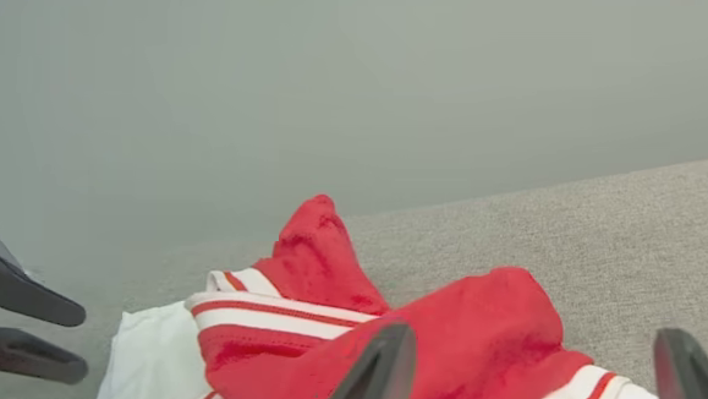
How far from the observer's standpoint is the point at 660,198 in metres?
0.290

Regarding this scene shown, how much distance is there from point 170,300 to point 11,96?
0.436 meters

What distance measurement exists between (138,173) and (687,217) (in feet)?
1.852

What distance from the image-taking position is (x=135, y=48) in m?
0.616

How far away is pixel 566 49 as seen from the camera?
488mm

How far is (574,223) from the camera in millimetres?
293

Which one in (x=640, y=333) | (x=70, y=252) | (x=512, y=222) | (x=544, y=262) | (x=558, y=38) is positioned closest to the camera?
(x=640, y=333)

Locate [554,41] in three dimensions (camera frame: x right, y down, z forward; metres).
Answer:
(0.162, -0.130, 0.489)

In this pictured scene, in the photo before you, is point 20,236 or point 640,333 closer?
point 640,333

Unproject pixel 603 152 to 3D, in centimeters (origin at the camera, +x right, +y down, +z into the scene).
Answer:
(22.0, -4.5, 51.6)

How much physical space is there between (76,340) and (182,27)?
0.332 m

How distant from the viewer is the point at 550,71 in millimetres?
501

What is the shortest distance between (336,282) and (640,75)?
367 mm

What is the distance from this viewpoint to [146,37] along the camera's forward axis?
60.7cm

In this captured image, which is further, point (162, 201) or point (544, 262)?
point (162, 201)

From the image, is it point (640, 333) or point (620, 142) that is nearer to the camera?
point (640, 333)

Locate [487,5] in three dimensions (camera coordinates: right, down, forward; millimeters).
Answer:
(107, -155, 495)

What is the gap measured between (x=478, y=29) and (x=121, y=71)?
33.2cm

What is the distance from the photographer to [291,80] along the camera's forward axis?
58.3 cm

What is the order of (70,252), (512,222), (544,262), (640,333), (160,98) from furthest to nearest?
(70,252) → (160,98) → (512,222) → (544,262) → (640,333)

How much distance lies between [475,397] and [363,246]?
0.177 meters

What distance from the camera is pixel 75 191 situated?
2.395ft

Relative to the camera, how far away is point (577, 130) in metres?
0.516
